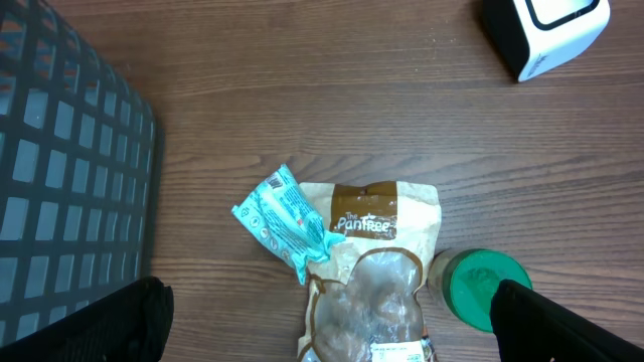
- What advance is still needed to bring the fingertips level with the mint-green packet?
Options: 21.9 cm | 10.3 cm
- 21.9 cm
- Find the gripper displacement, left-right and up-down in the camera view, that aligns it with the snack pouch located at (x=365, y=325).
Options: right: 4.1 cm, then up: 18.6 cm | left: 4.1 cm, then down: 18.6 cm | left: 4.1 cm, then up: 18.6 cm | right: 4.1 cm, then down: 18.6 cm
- right: 4.1 cm, then down: 18.6 cm
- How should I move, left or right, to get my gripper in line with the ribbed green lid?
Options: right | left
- right
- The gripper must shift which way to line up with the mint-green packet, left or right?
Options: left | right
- left
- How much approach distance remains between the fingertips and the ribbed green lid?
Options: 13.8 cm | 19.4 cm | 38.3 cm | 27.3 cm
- 13.8 cm
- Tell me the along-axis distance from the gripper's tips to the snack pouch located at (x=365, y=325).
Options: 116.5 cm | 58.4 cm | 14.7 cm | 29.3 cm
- 14.7 cm
